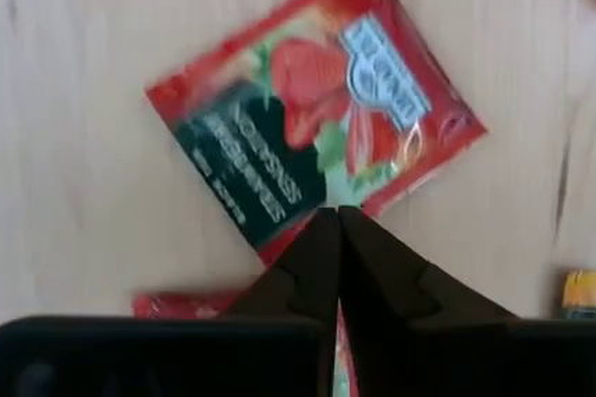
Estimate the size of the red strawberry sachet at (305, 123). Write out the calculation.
Real span ≈ 7.3 cm
Edge pixels: (209, 185), (425, 47)
Span in the image = √((425 - 209)² + (185 - 47)²) = 256 px
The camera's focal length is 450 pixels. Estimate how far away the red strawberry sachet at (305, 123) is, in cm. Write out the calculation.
Distance = focal length × real span / span in the image = 450 × 7.3 / 256 = 12.8 cm
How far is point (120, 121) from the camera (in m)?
0.126
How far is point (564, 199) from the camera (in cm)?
14.1
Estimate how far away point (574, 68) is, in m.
0.140
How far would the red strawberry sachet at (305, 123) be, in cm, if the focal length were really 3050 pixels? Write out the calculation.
Distance = focal length × real span / span in the image = 3050 × 7.3 / 256 = 87.0 cm
